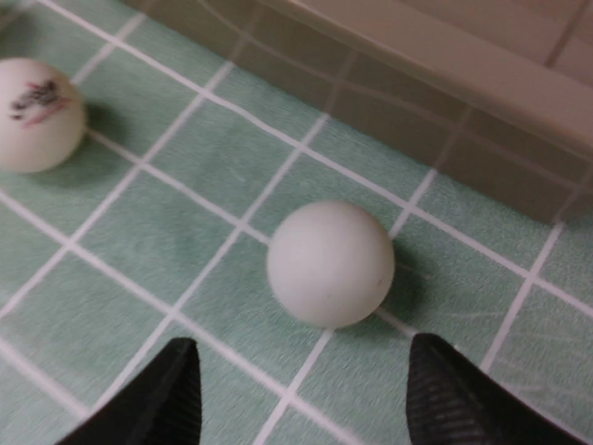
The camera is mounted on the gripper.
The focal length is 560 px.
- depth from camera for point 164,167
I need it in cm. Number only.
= 23.2
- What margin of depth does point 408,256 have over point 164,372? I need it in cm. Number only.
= 11.6
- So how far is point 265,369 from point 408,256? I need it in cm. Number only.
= 6.8
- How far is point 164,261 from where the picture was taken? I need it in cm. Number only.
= 21.3
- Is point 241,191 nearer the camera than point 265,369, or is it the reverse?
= point 265,369
